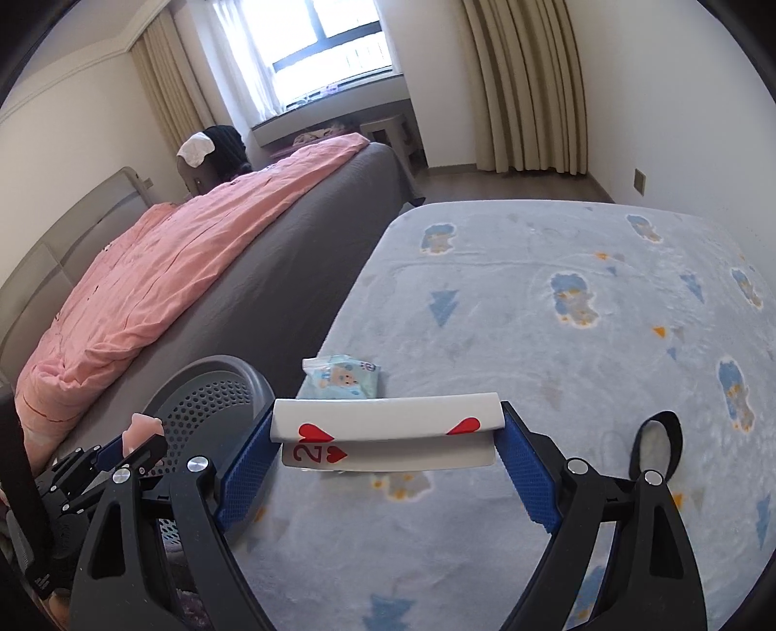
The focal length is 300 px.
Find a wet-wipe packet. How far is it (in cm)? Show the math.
Location: (338, 375)
Opposite edges: (306, 376), (378, 376)
Apparent size = 378 - 306 = 72 px
Real size ≈ 6.3 cm
Depth = focal length · real size / apparent size = 300 · 6.3 / 72 = 26.2 cm
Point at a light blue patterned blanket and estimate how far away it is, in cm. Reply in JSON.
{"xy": [599, 316], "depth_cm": 25.0}
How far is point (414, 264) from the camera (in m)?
0.387
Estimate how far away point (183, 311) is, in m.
0.421
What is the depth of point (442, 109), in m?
1.480
